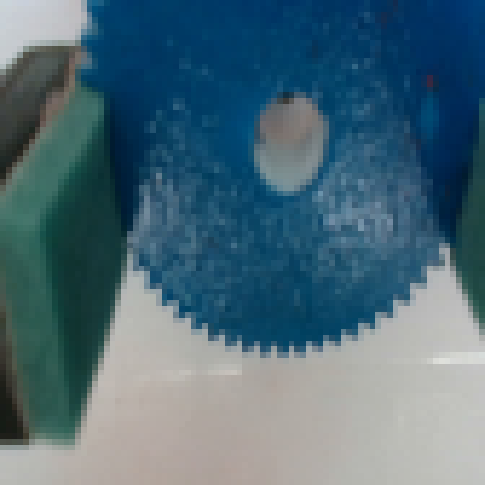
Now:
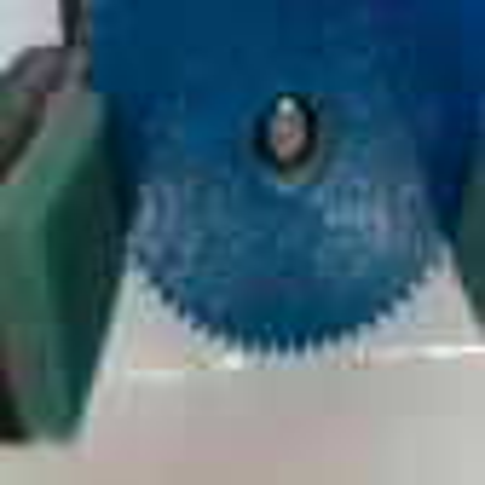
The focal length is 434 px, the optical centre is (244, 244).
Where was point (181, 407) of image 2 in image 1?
[200, 417]
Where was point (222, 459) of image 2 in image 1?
[242, 469]
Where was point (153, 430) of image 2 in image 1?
[171, 441]
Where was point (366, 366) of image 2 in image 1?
[385, 373]
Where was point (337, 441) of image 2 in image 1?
[357, 449]
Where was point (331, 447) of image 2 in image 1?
[351, 454]
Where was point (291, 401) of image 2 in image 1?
[311, 409]
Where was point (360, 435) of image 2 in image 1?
[380, 442]
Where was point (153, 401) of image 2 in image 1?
[171, 412]
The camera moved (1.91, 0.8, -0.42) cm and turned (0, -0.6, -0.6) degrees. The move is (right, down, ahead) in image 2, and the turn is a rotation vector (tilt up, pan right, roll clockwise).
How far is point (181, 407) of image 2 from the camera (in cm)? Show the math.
In image 1: (200, 417)
Lens distortion: too large to triangulate
Depth by eye ≈ 36.3 cm
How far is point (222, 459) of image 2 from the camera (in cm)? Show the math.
In image 1: (242, 469)
Lens distortion: too large to triangulate
Depth by eye ≈ 35.7 cm
